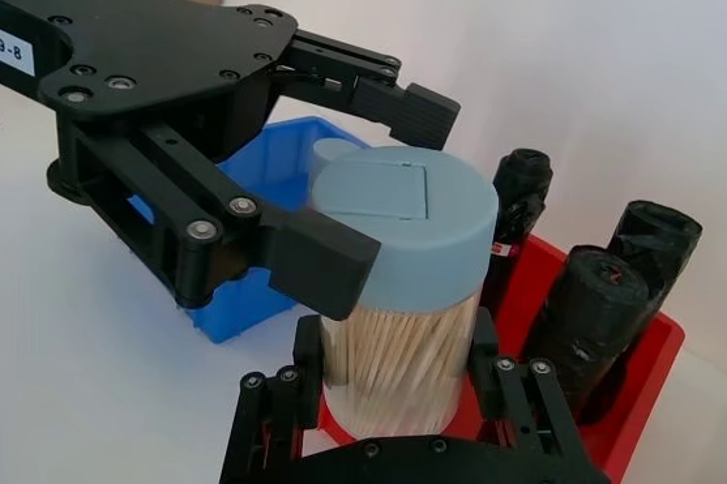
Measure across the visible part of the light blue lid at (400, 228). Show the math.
True span: about 4.4 cm
Opposite edges: (390, 310), (411, 148)
Span in pixels = sqrt((411 - 390)^2 + (310 - 148)^2) = 163 px
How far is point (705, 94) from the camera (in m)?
0.421
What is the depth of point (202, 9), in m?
0.151
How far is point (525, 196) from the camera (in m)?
0.360
